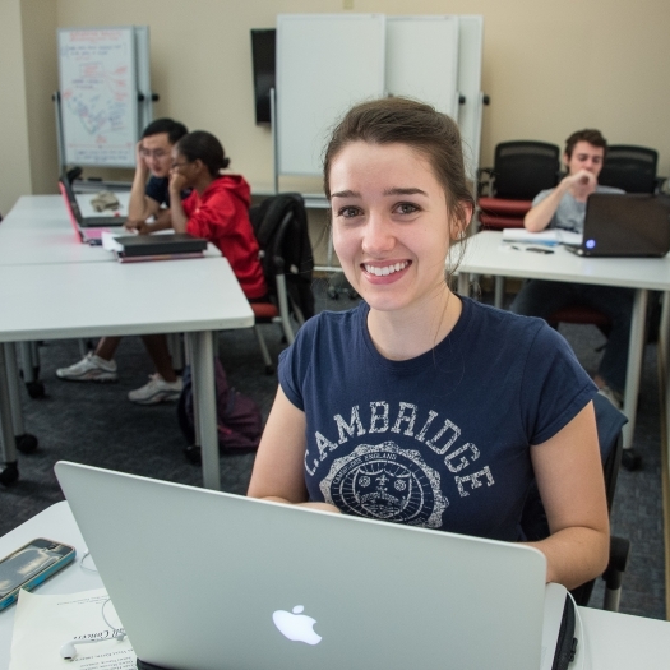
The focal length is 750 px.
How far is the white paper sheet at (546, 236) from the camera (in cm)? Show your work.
Edges: (502, 236), (582, 237)
Real size ≈ 37.0 cm
Size in the image = sqrt((582 - 502)^2 + (237 - 236)^2) = 80 px
Depth = focal length * real size / size in the image = 750 * 37.0 / 80 = 346.9 cm
